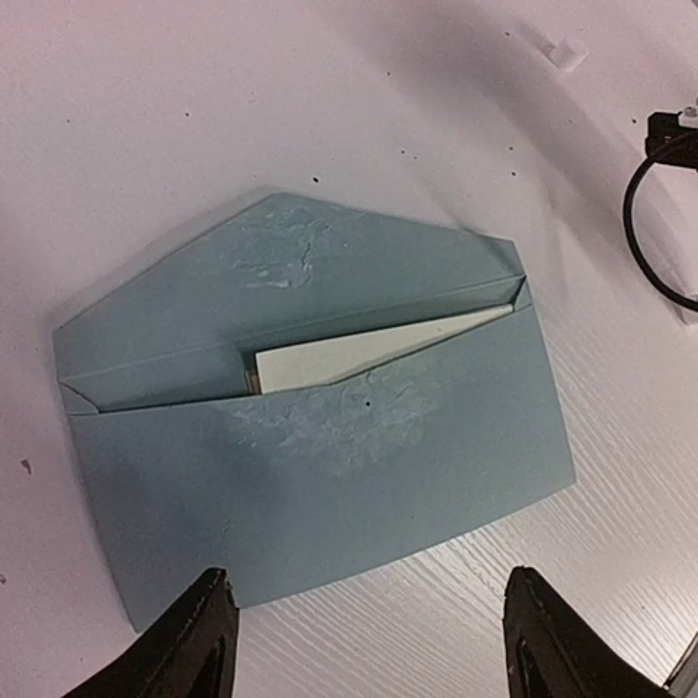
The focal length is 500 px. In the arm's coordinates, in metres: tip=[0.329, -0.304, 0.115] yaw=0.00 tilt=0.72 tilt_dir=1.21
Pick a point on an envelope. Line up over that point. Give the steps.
Envelope: at (295, 490)
Where the gripper would land: (296, 522)
Error right in the image ≈ -0.001 m
Error up in the image ≈ 0.014 m
Image right, in the arm's axes = (cos(yaw), sin(yaw)) = (cos(0.00), sin(0.00)) = (1.000, 0.000)
Image up, in the arm's axes = (-sin(yaw), cos(yaw)) = (0.000, 1.000)
Move = error right × image right + error up × image up = -0.001 × (1.000, 0.000) + 0.014 × (0.000, 1.000) = (-0.001, 0.014) m
New position = tip + move = (0.329, -0.304) + (-0.001, 0.014) = (0.328, -0.290) m
Distance to move = √((-0.001)² + 0.014²) = 0.014 m
Lined up before the move (within 0.02 m)? 0.014 < 0.02, so yes
